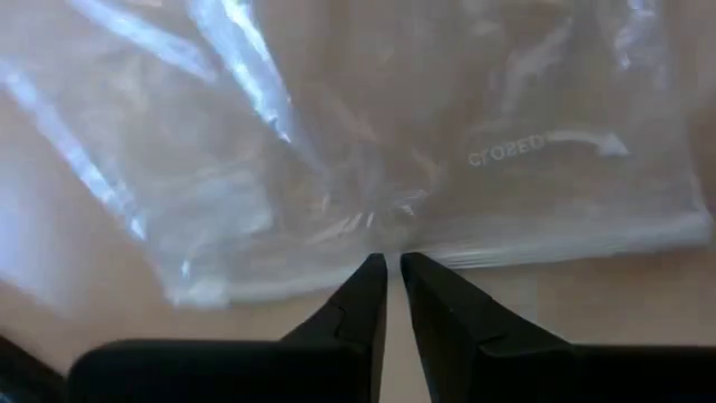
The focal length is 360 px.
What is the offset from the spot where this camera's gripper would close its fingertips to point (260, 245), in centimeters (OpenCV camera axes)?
(-4.2, -0.6, 0.8)

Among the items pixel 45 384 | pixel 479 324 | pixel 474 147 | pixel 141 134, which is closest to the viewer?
pixel 479 324

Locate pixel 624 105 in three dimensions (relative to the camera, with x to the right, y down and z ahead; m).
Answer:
(0.053, -0.020, 0.072)

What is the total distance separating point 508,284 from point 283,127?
73 millimetres

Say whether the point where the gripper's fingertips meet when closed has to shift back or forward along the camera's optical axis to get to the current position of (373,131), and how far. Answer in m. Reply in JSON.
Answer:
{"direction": "back", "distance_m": 0.020}

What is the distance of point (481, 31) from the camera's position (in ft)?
0.240

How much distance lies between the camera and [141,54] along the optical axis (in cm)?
10.0

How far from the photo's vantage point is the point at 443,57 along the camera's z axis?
0.254ft

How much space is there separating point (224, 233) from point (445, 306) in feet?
0.261

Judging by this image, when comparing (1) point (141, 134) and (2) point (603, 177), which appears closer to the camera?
(2) point (603, 177)

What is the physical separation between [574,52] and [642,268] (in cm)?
5.2

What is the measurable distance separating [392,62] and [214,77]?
4.9cm

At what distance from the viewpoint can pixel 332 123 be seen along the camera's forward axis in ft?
0.301

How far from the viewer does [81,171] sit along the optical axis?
12.8 centimetres

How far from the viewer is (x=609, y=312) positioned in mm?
90

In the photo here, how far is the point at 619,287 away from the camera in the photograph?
87 mm

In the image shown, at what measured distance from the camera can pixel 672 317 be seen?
0.282 feet

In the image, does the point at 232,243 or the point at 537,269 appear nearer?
the point at 537,269

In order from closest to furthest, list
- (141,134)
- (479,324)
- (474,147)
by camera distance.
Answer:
(479,324), (474,147), (141,134)

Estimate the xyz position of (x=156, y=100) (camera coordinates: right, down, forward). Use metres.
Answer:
(-0.060, -0.030, 0.105)

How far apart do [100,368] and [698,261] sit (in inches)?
4.32

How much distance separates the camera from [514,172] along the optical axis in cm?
8.5

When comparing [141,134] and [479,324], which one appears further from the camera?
[141,134]

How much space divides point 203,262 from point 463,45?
0.109 metres

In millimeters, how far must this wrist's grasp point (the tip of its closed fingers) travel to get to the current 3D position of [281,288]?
40

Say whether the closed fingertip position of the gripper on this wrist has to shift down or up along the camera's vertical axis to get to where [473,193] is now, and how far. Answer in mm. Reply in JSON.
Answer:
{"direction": "up", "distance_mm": 22}

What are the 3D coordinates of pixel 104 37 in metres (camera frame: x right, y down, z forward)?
(-0.072, -0.047, 0.101)
